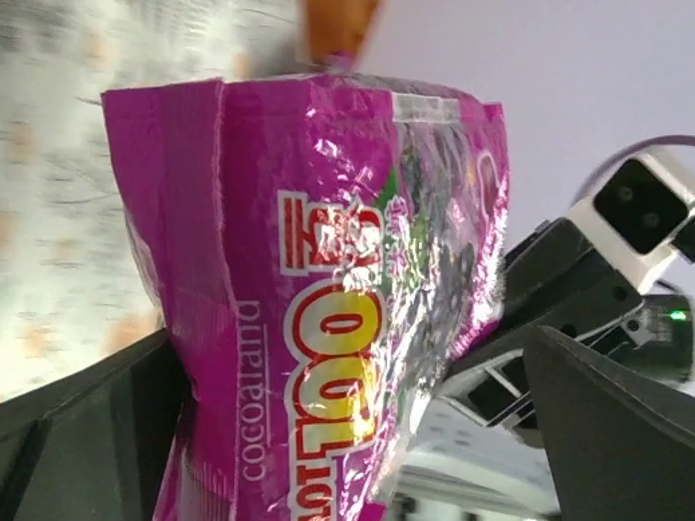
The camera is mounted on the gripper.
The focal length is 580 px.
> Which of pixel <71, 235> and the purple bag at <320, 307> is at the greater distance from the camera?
Pixel <71, 235> is farther.
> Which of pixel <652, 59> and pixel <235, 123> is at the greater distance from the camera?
Pixel <652, 59> is farther.
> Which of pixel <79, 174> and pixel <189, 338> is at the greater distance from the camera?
Pixel <79, 174> is farther.
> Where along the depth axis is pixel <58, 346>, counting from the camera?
It's about 27.3 cm away.
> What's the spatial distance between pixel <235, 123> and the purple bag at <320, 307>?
That's roughly 3.9 cm.
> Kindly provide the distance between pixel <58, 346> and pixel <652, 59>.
Close to 78.6 cm.
